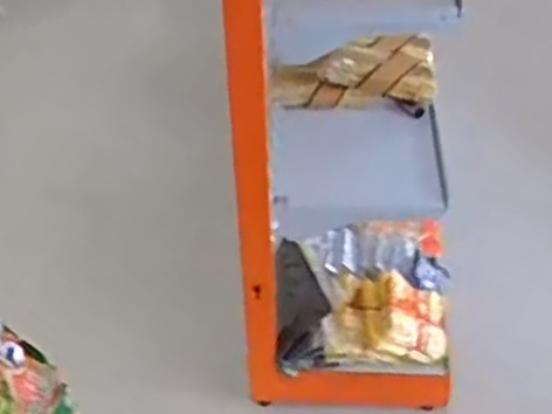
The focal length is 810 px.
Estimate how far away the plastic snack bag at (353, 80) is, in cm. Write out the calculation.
Endpoints: (270, 75), (435, 75)
Real size ≈ 30.5 cm
Size in the image = 435 - 270 = 165 px
Depth = focal length · real size / size in the image = 810 · 30.5 / 165 = 149.7 cm
